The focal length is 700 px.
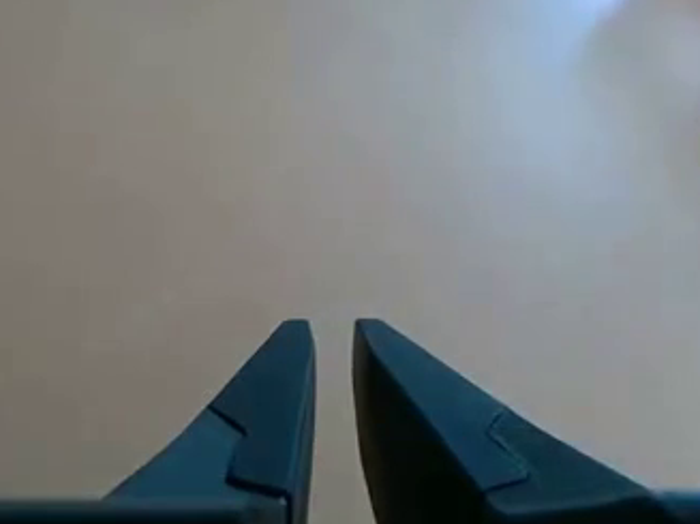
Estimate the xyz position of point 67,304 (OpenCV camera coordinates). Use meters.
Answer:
(-0.068, 0.010, 0.163)

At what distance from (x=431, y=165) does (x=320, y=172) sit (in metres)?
0.04

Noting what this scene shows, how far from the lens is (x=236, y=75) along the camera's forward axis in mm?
235

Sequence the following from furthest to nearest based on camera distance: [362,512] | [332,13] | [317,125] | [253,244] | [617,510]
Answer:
[332,13] → [317,125] → [253,244] → [362,512] → [617,510]

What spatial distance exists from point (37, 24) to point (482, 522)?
223 millimetres

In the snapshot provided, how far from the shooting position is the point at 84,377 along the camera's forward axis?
0.15 m

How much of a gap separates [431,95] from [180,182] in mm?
107

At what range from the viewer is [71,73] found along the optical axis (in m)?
0.21

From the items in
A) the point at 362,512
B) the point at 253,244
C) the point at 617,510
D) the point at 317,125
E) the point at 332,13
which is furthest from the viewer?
the point at 332,13

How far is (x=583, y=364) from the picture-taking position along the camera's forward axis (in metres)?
0.20

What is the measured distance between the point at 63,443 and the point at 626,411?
0.14 meters

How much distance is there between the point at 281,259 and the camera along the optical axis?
0.19 metres

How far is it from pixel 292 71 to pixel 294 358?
0.17 m

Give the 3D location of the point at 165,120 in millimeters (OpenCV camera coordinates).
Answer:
(-58, -44, 212)

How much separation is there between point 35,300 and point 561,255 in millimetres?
155

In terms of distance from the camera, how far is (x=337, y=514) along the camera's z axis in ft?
0.50

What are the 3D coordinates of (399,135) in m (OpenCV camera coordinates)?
(0.016, -0.043, 0.240)

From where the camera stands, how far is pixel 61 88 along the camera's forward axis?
8.17 inches

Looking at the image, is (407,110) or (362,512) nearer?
(362,512)

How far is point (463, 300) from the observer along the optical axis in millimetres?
201

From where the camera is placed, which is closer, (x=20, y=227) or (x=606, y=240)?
(x=20, y=227)

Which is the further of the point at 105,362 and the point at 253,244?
the point at 253,244

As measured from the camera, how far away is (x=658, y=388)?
0.20 meters
